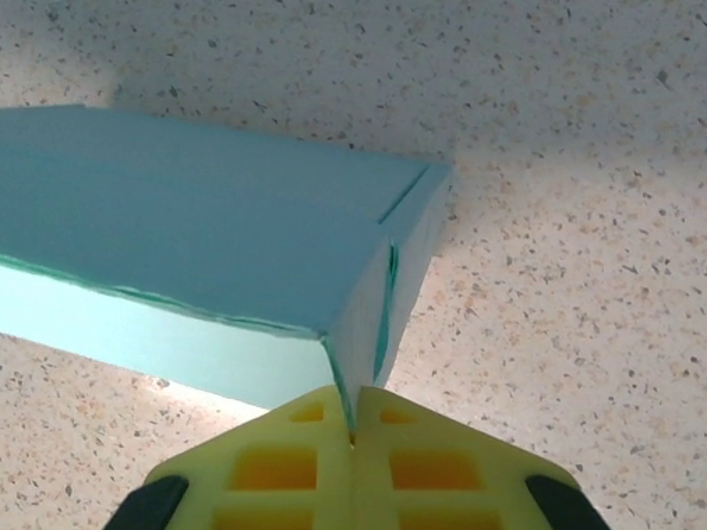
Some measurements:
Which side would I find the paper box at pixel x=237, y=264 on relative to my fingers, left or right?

left

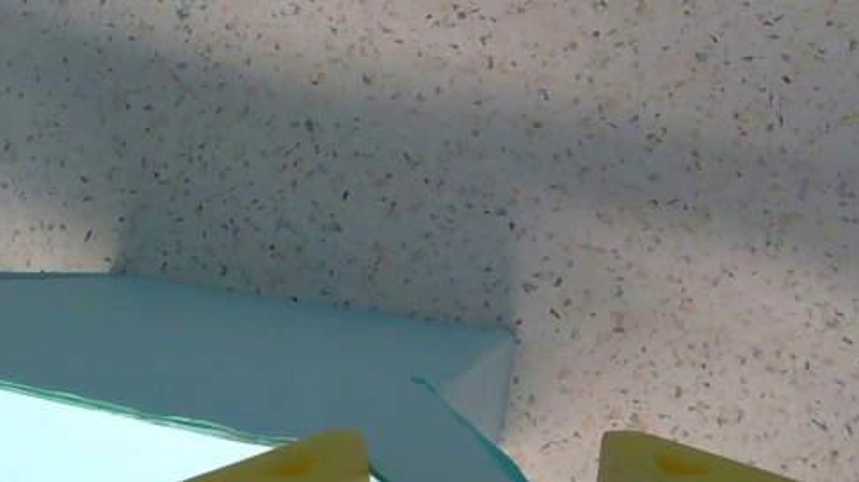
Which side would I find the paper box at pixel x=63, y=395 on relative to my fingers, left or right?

left

